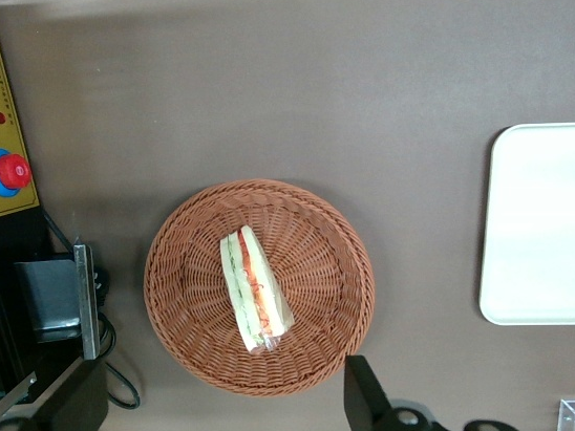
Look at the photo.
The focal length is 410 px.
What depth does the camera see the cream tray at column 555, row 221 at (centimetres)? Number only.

52.9

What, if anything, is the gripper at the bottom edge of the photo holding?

Nothing

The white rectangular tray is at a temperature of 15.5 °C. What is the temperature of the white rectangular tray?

The white rectangular tray is at 15.5 °C.

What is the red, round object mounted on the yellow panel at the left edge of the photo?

It is a red push button.

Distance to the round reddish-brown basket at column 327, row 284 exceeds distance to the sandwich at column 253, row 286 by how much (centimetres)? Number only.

7.4

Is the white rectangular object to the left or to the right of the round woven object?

Right

